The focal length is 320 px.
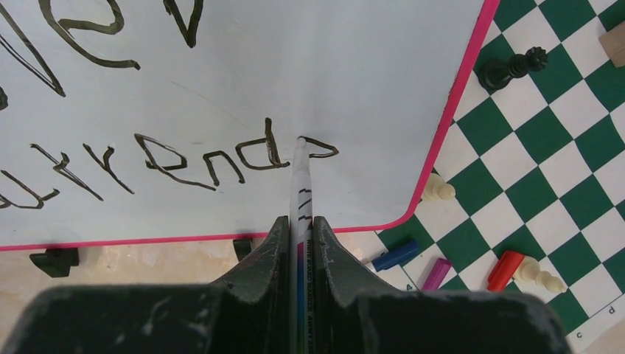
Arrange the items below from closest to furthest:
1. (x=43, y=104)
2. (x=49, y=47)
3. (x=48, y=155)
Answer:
(x=49, y=47)
(x=43, y=104)
(x=48, y=155)

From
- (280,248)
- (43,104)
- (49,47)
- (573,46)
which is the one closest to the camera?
(280,248)

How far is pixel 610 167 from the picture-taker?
0.916ft

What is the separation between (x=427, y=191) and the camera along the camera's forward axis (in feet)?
0.860

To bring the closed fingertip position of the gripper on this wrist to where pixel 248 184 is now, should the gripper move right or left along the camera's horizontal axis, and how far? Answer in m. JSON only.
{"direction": "left", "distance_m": 0.037}

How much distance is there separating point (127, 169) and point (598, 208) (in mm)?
380

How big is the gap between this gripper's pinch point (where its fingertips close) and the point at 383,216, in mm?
104

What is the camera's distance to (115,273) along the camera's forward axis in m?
0.276

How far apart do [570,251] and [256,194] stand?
0.285 meters

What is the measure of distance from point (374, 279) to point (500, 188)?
0.251 m

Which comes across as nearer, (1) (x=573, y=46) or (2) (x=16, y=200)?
(2) (x=16, y=200)

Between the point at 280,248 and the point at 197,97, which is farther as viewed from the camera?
the point at 197,97

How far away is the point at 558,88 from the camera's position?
272 mm

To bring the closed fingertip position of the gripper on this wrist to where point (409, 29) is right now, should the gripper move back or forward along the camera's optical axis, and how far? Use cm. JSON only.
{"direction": "back", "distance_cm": 1.9}

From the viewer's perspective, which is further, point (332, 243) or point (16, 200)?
point (16, 200)

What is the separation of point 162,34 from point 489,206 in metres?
0.276

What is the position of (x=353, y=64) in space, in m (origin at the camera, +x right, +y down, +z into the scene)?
(0.018, -0.051, 0.141)

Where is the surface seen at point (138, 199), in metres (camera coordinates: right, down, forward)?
(-0.116, 0.013, 0.211)

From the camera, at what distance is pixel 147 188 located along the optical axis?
202 millimetres

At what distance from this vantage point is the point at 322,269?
84mm

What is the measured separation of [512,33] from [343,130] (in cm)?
20.5

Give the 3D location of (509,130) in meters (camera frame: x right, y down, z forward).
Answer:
(0.170, -0.042, 0.274)

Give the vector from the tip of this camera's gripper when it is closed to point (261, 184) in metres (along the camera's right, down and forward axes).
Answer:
(-0.029, -0.017, 0.054)

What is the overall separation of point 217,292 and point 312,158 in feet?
0.514

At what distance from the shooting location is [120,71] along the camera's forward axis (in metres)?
0.139

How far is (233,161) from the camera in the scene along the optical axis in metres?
0.186

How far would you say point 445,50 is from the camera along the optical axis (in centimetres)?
13.8
